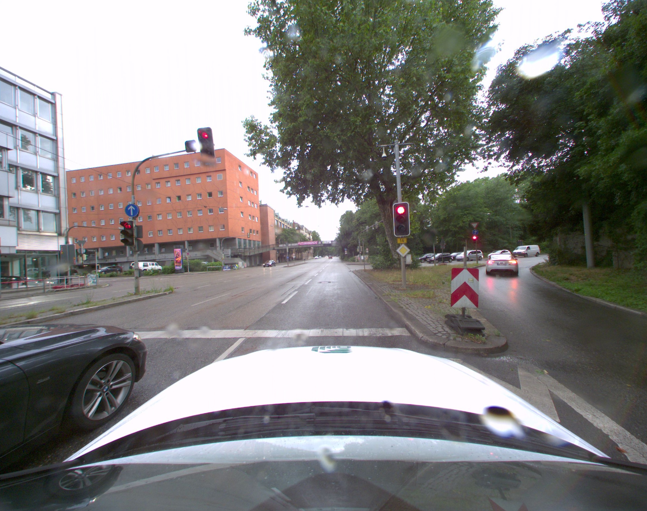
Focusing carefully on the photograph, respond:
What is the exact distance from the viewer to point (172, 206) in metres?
58.7

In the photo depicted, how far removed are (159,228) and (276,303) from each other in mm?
65026

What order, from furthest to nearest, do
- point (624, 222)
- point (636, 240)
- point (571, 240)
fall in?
point (571, 240)
point (624, 222)
point (636, 240)

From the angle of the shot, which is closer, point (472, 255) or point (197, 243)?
point (472, 255)

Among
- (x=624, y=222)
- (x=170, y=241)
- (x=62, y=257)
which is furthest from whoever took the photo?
(x=170, y=241)

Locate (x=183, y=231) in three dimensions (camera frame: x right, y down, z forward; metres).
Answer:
(-34.84, -5.29, 58.16)

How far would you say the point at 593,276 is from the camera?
39.7ft

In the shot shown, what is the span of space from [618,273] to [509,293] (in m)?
6.82

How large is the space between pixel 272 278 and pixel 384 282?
32.4 feet

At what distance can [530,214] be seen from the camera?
2212 centimetres

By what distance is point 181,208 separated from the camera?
5837 centimetres

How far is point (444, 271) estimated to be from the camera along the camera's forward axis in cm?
1740

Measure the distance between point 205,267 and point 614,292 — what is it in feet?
161

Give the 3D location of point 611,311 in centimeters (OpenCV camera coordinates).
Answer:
(798, 159, 680)

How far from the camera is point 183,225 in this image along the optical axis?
58.3 m

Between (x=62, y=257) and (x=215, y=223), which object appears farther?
(x=215, y=223)

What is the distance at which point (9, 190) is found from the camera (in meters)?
17.5

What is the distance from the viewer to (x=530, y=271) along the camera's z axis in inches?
700

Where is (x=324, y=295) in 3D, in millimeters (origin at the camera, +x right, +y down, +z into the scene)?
(-156, 1601, 9425)

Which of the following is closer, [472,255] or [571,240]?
[571,240]

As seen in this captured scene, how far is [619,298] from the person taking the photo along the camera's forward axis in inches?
303

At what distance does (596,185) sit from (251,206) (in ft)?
226

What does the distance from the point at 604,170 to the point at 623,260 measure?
41.9ft
